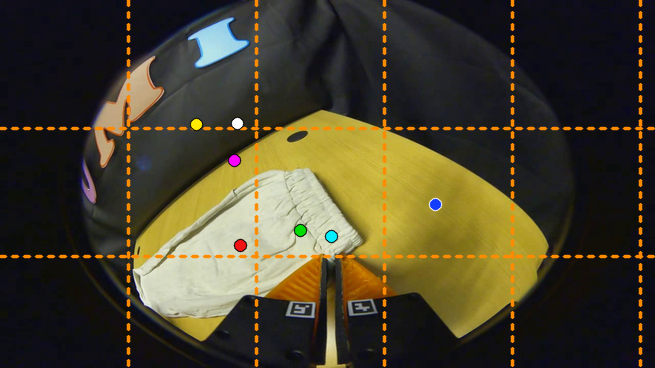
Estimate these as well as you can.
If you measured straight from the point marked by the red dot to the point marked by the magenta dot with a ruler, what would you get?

32.2 centimetres.

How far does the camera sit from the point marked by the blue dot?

15.5 centimetres.

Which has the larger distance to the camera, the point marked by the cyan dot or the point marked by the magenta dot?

The point marked by the magenta dot.

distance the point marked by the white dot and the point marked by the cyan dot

44.1 centimetres.

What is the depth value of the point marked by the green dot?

16.5 centimetres.

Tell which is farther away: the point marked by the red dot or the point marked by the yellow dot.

The point marked by the yellow dot.

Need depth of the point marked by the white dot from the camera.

38.4 centimetres.

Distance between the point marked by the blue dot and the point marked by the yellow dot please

55.4 centimetres.

